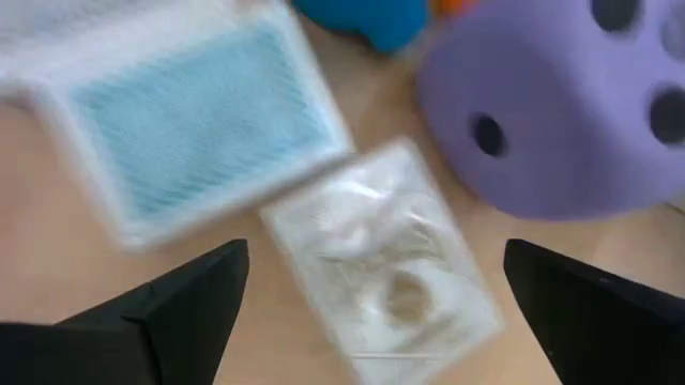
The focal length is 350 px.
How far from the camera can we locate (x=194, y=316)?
0.075 meters

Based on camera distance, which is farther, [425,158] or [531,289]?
[425,158]

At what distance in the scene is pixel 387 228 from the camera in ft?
0.527

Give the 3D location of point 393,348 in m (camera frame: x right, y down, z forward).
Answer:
(0.023, 0.071, 0.159)

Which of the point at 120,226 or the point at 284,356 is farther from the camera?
the point at 284,356

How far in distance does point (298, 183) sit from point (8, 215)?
0.111 meters

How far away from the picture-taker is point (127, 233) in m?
0.123

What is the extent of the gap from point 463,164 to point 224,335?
0.377ft

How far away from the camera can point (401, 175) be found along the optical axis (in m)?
0.163

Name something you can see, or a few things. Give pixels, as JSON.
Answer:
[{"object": "clear-wrapped square tile", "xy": [381, 280]}]

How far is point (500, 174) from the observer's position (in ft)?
0.436

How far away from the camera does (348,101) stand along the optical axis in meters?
0.159

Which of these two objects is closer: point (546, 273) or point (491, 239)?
point (546, 273)

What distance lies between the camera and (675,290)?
196 millimetres

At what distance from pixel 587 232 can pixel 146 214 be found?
8.34 inches

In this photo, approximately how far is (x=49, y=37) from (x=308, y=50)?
9.8 cm

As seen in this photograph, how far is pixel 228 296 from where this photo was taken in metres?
0.091

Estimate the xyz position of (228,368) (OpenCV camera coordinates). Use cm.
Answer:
(-4.9, 7.3, 14.4)
